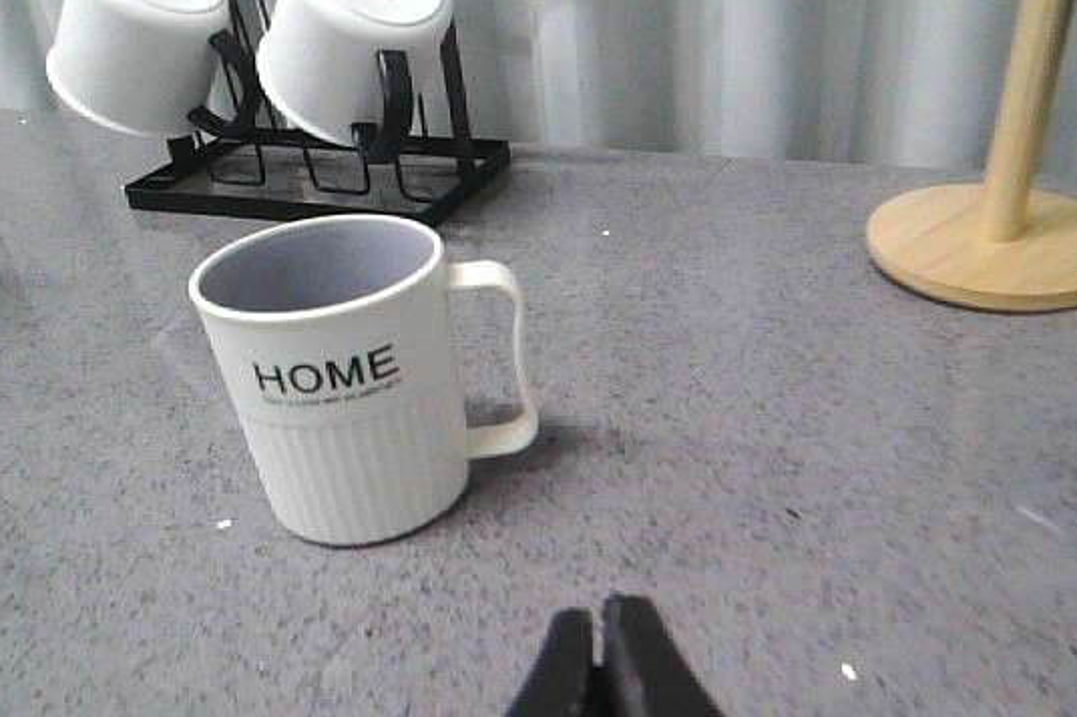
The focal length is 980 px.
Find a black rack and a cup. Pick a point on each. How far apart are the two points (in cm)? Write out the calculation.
Black rack: pixel (268, 173), depth ≈ 67.3 cm
Cup: pixel (376, 340), depth ≈ 29.9 cm
Difference in the image plane ≈ 21.1 cm
Depth difference = 67.3 - 29.9 = 37.4 cm
Distance = √(difference in the image plane² + depth difference²) = √(21.1² + 37.4²) = 42.9 cm
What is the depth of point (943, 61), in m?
0.58
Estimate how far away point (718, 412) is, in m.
0.40
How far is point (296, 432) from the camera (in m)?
0.31
